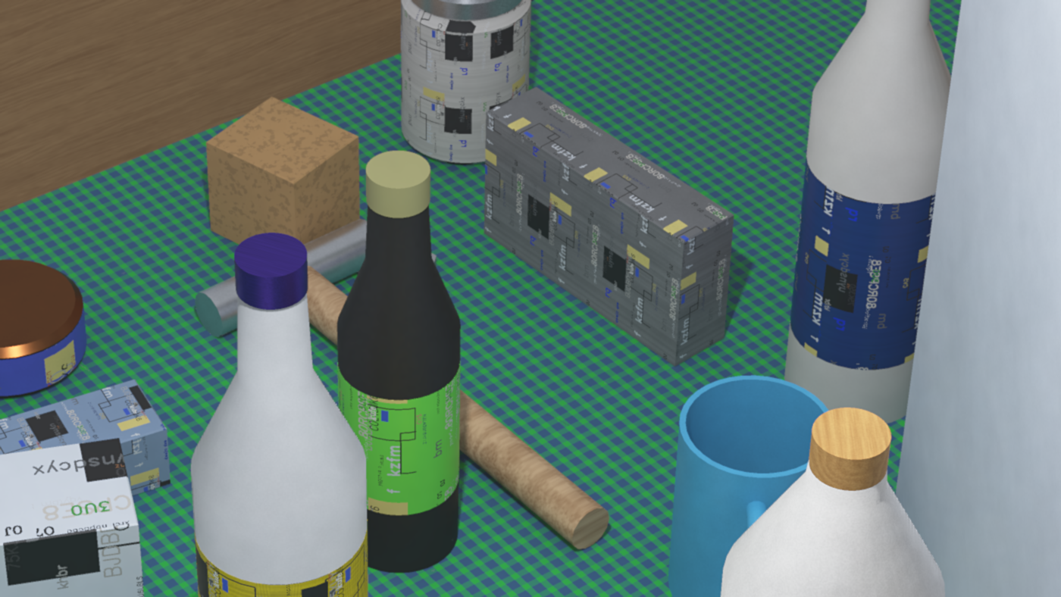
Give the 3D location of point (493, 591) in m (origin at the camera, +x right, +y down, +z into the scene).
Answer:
(-0.018, 0.147, 1.519)

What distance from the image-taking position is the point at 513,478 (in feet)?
5.110

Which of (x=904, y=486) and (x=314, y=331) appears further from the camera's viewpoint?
(x=314, y=331)

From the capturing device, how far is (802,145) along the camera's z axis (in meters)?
1.827

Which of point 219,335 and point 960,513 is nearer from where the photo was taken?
point 960,513

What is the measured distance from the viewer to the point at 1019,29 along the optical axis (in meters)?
1.235

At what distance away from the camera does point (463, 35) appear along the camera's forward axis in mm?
1738

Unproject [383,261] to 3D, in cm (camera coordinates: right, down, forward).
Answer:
(-6.9, -1.7, 142.3)

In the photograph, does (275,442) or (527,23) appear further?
(527,23)

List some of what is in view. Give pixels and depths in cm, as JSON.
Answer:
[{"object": "bottle", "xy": [278, 452], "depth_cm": 127.4}]

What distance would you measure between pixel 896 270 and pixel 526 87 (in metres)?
0.323

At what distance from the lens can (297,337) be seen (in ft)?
4.115

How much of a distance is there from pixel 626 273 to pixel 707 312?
4.9cm

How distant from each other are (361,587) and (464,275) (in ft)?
1.334

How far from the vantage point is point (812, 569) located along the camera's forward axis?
3.795 ft

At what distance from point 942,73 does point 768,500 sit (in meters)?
0.240

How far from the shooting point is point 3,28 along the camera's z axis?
11.681 feet

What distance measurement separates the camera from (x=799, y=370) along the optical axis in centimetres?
162.4
